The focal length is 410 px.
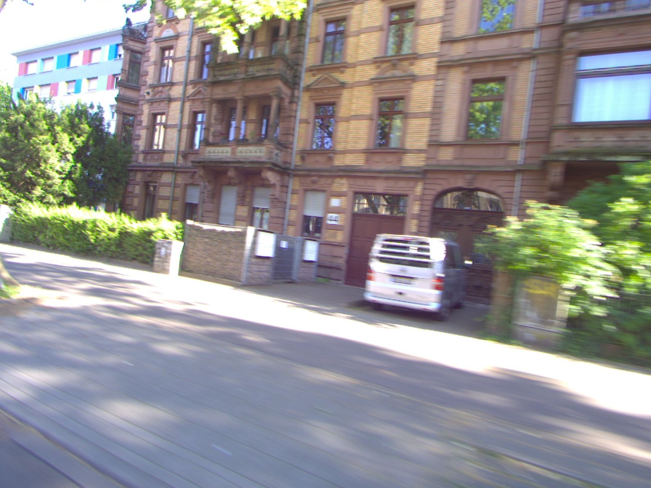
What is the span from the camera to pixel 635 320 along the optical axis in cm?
749

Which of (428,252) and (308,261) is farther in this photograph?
(308,261)

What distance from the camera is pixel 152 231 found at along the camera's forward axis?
1321cm

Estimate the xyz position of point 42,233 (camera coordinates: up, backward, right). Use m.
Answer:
(0.39, -16.01, -11.44)

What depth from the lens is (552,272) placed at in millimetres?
7765

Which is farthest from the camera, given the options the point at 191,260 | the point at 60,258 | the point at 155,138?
the point at 155,138

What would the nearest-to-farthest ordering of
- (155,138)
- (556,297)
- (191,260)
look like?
(556,297) < (191,260) < (155,138)

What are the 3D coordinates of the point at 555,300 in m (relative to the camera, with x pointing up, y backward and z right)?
(-1.03, -7.76, 4.31)

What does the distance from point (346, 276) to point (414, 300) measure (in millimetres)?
7296

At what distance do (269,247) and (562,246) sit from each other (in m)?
7.79

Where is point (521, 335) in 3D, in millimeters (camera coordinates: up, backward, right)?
(-1725, -7990, 3793)

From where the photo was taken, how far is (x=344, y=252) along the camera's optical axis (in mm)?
16474

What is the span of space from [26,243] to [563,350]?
1940cm

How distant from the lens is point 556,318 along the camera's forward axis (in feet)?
25.4

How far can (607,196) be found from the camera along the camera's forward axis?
32.8 ft

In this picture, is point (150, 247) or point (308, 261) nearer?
point (150, 247)

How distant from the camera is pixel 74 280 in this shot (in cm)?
926

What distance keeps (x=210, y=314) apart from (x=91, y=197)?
13.6m

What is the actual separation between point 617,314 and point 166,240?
39.1ft

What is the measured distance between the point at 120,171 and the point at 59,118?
10.2ft

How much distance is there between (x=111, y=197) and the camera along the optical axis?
1816 centimetres

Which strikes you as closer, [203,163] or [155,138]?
[203,163]

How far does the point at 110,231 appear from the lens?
14.3 metres
